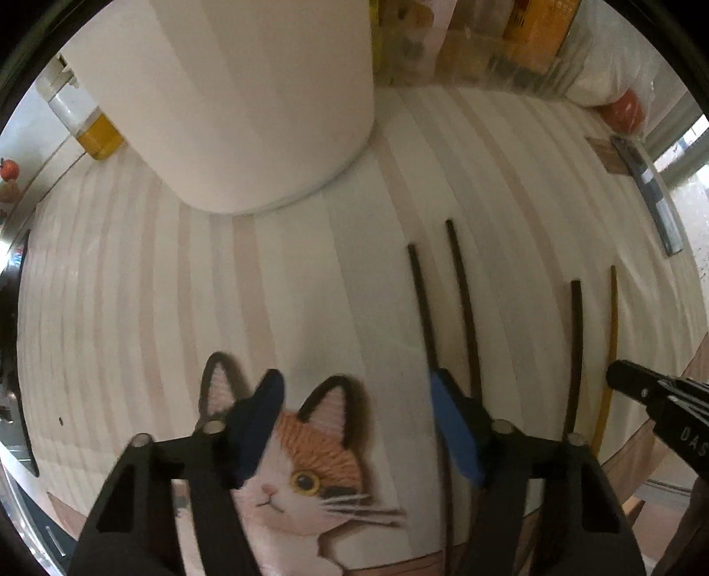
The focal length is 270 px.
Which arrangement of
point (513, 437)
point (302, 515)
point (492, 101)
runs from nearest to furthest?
point (513, 437) → point (302, 515) → point (492, 101)

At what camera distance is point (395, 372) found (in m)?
0.139

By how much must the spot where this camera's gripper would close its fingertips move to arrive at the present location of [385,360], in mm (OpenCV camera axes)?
(16, -5, 10)

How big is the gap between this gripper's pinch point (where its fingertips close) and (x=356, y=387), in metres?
0.012

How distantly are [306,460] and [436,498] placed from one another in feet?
0.263

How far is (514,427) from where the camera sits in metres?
0.073

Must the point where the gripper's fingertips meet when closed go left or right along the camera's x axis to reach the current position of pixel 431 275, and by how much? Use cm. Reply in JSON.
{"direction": "right", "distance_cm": 4.3}

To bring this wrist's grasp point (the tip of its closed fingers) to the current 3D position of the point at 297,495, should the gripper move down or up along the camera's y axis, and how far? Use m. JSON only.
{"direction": "down", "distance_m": 0.076}

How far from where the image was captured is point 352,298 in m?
0.147

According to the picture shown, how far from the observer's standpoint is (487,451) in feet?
0.220

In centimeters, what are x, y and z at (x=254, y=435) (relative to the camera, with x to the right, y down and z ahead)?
(-3.3, 4.3, 7.7)

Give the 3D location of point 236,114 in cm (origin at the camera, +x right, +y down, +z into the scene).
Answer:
(-4.5, -7.2, 7.7)

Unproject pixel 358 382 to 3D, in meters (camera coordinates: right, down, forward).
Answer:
(0.001, 0.041, 0.139)

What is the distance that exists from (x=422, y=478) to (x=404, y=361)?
71mm

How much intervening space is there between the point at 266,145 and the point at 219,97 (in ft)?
0.117

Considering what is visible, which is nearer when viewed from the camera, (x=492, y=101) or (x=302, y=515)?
(x=302, y=515)

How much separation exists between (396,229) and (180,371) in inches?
6.33

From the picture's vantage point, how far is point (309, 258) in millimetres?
152

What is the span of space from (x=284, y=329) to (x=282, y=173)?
0.276 feet

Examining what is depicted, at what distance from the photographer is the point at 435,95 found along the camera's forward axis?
17.7 centimetres

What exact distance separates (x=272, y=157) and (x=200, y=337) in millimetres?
111

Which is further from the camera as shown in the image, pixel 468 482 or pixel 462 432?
pixel 468 482

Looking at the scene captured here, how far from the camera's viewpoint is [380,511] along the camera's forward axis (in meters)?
0.124

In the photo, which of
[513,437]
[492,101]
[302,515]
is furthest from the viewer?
[492,101]

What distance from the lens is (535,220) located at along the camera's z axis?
0.506 feet

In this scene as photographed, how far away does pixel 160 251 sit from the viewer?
0.156 m

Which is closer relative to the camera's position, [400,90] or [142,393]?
[142,393]
